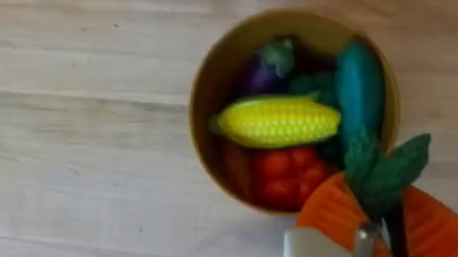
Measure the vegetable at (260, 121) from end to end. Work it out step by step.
True size ≈ 9.1 cm
Edge pixels: (216, 121), (338, 121)
Apparent size = 338 − 216 = 122 px
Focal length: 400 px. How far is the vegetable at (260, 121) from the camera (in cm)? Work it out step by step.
Distance = focal length × true size / apparent size = 400 × 9.1 / 122 = 29.8 cm
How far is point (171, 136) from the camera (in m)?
0.381
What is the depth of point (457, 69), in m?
0.373
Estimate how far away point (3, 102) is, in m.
0.406
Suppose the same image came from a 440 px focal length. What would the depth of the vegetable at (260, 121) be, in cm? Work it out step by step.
Distance = focal length × true size / apparent size = 440 × 9.1 / 122 = 32.8 cm
